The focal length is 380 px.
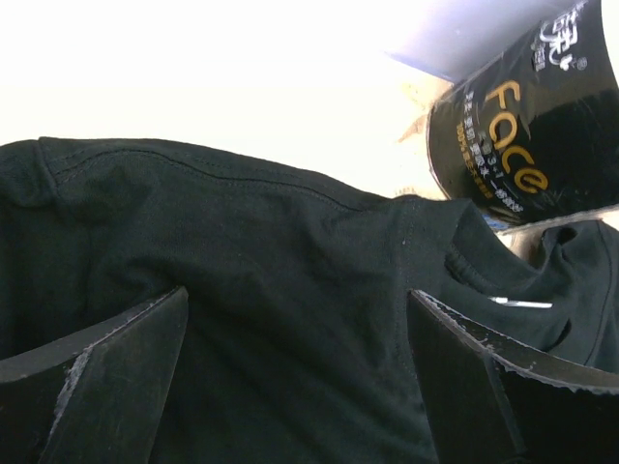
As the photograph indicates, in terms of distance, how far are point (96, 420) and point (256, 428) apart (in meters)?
0.077

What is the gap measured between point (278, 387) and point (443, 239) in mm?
104

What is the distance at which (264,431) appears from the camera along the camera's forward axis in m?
0.150

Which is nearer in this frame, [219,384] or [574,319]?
[219,384]

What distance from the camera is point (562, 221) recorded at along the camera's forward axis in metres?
0.196

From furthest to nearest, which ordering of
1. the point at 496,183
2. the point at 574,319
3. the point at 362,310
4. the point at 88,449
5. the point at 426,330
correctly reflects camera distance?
the point at 574,319 > the point at 496,183 > the point at 362,310 > the point at 426,330 > the point at 88,449

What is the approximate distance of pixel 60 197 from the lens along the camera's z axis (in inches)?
5.02

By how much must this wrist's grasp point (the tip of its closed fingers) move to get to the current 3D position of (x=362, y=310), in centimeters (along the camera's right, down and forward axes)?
(2.9, 0.9, 1.9)

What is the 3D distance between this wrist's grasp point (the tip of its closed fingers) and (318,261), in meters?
0.023

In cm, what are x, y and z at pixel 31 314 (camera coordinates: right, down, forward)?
(-9.6, 2.7, 12.5)

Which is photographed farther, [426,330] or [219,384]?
[219,384]

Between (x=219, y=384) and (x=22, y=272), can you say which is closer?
(x=22, y=272)

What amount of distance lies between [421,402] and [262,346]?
0.081 m

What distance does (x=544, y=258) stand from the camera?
23.4 centimetres

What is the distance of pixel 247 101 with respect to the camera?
0.175 meters

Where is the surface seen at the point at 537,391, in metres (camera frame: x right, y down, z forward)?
(0.037, 0.026, 0.063)

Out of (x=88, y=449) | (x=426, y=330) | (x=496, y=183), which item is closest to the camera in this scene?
(x=88, y=449)

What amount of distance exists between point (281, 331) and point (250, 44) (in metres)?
0.134

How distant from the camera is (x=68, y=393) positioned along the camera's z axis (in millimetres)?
75

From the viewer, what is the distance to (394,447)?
169 mm

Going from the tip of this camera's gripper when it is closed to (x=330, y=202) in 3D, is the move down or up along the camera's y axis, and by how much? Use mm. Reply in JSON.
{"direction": "up", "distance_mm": 39}

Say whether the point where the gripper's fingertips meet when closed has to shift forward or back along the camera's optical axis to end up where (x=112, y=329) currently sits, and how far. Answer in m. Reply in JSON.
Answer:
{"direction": "back", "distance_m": 0.050}

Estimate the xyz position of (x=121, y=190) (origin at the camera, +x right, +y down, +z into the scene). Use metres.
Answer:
(-0.072, -0.016, 0.138)

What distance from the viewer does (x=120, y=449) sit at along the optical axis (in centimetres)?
9.6

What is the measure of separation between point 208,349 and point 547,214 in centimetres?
17.4

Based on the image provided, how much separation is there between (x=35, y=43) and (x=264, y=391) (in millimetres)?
162

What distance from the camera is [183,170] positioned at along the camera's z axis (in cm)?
14.8
